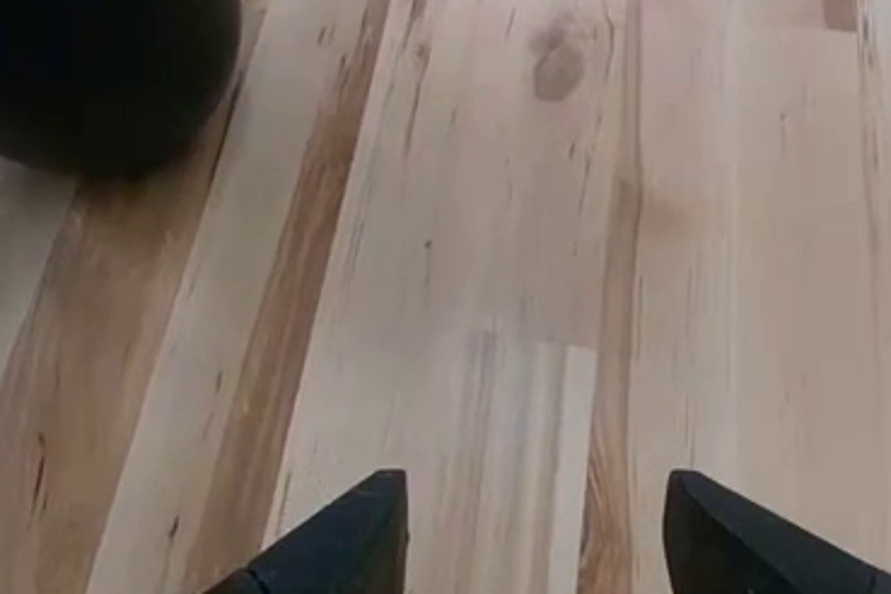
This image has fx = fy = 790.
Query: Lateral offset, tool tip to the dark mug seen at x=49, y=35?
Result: Should be 118 millimeters left.
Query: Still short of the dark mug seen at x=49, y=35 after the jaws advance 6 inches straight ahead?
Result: no
